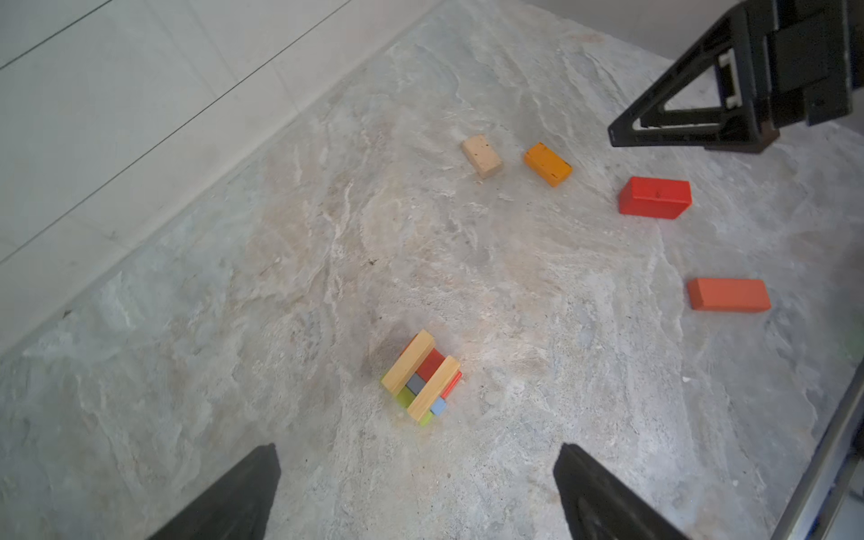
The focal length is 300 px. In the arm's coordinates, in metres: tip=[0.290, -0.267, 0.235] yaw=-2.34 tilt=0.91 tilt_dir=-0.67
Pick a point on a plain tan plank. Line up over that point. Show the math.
Plain tan plank: at (421, 345)
Where the gripper would land: (443, 447)
Gap right in the picture: about -0.015 m
Gap up in the picture: about 0.080 m
Picture right, in the arm's axes = (cos(yaw), sin(yaw)) = (cos(-2.34), sin(-2.34)) = (-0.696, -0.718)
Picture up, in the arm's axes = (-sin(yaw), cos(yaw)) = (0.718, -0.696)
Move = gap right * picture right + gap up * picture up = -0.015 * (-0.696, -0.718) + 0.080 * (0.718, -0.696) = (0.068, -0.045) m
Target = tip + move = (0.290, -0.267) + (0.068, -0.045) = (0.358, -0.312) m
Distance to move = sqrt(0.068^2 + (-0.045)^2) = 0.082 m
Lined up before the move (within 0.02 m)? 0.082 >= 0.02, so no
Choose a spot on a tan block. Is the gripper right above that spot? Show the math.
Tan block: at (487, 164)
Where the gripper would land: (443, 447)
Gap right in the picture: about 0.073 m
Gap up in the picture: about 0.317 m
Picture right, in the arm's axes = (cos(yaw), sin(yaw)) = (cos(-2.34), sin(-2.34)) = (-0.696, -0.718)
Picture up, in the arm's axes = (-sin(yaw), cos(yaw)) = (0.718, -0.696)
Move = gap right * picture right + gap up * picture up = 0.073 * (-0.696, -0.718) + 0.317 * (0.718, -0.696) = (0.177, -0.273) m
Target = tip + move = (0.290, -0.267) + (0.177, -0.273) = (0.467, -0.540) m
Distance to move = sqrt(0.177^2 + (-0.273)^2) = 0.325 m
Lined up (within 0.02 m)? 0.325 >= 0.02, so no
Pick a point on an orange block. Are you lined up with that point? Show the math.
Orange block: at (715, 295)
Where the gripper would land: (443, 447)
Gap right in the picture: about 0.284 m
Gap up in the picture: about 0.128 m
Picture right, in the arm's axes = (cos(yaw), sin(yaw)) = (cos(-2.34), sin(-2.34)) = (-0.696, -0.718)
Picture up, in the arm's axes = (-sin(yaw), cos(yaw)) = (0.718, -0.696)
Move = gap right * picture right + gap up * picture up = 0.284 * (-0.696, -0.718) + 0.128 * (0.718, -0.696) = (-0.106, -0.293) m
Target = tip + move = (0.290, -0.267) + (-0.106, -0.293) = (0.184, -0.560) m
Distance to move = sqrt((-0.106)^2 + (-0.293)^2) = 0.312 m
Lined up (within 0.02 m)? 0.312 >= 0.02, so no
